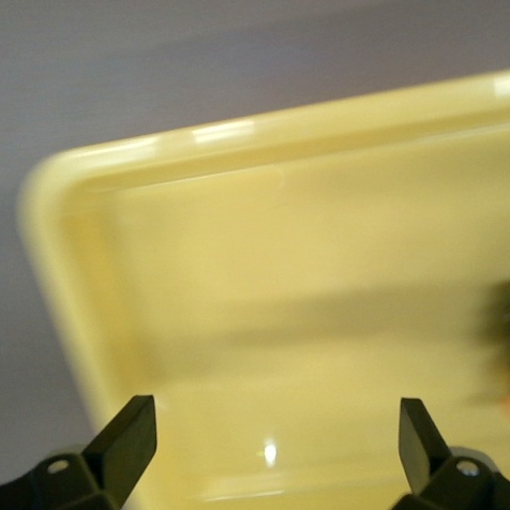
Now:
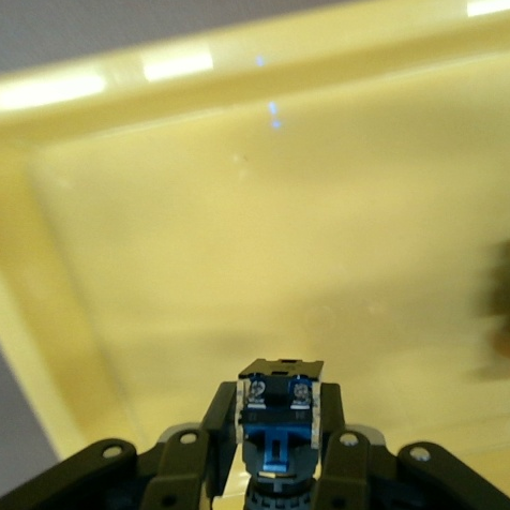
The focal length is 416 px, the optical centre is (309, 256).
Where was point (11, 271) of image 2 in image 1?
[87, 285]
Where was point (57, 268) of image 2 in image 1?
[119, 284]
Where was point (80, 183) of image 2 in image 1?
[146, 217]
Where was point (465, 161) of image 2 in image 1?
[464, 215]
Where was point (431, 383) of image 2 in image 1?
[429, 404]
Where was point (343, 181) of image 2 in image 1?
[361, 226]
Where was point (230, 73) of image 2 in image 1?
[276, 140]
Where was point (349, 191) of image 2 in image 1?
[366, 235]
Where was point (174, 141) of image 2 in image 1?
[224, 187]
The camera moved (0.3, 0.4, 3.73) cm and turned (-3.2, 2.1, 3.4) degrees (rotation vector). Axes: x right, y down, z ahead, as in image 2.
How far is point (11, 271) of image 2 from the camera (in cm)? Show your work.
Same point in image 1: (87, 285)
Lens distortion: small
With the camera's turn undone = (87, 285) rotated by (3.2, -2.1, -3.4) degrees = (69, 276)
Parallax in x = 69 − 11 = 58 px
Pixels from centre = 69 − 309 = -240 px
Depth = (focal length × move right − pixels from centre × move ahead) / parallax = (416 × 0.3 − (-240) × 3.73) / 58 = (124.8 − (-895.2)) / 58 = 1020 / 58 = 17.6 cm
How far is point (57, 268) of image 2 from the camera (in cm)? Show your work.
Same point in image 1: (119, 284)
Lens distortion: small
With the camera's turn undone = (119, 284) rotated by (3.2, -2.1, -3.4) degrees = (102, 273)
Parallax in x = 102 − 57 = 45 px
Pixels from centre = 102 − 309 = -207 px
Depth = (focal length × move right − pixels from centre × move ahead) / parallax = (416 × 0.3 − (-207) × 3.73) / 45 = (124.8 − (-772.11)) / 45 = 896.91 / 45 = 19.9 cm
